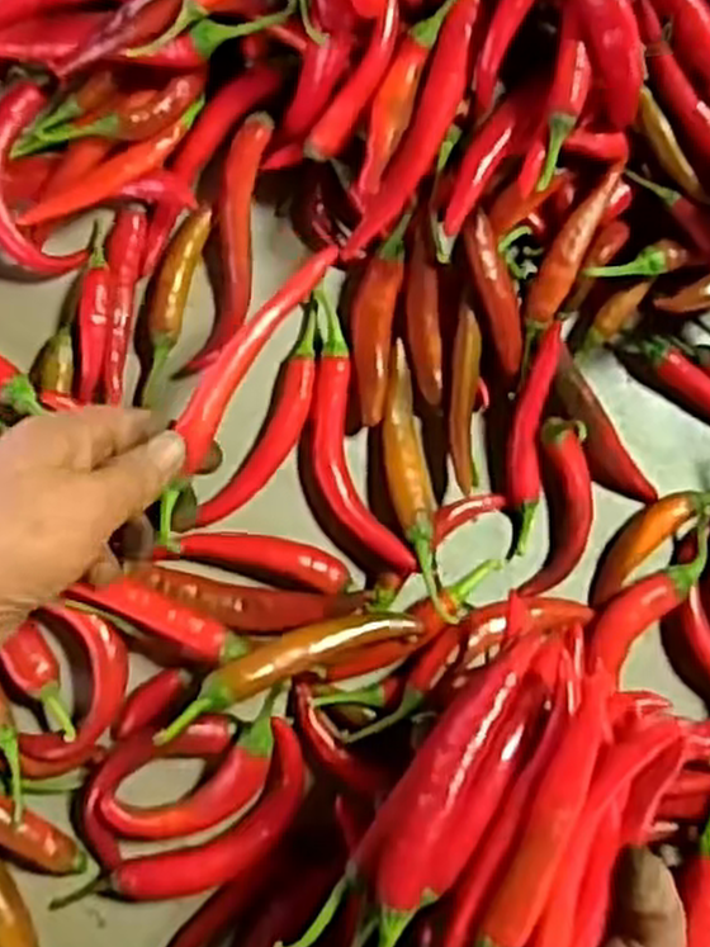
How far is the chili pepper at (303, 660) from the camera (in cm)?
42.2
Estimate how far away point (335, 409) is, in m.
0.46
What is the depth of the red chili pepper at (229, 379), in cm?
40.2
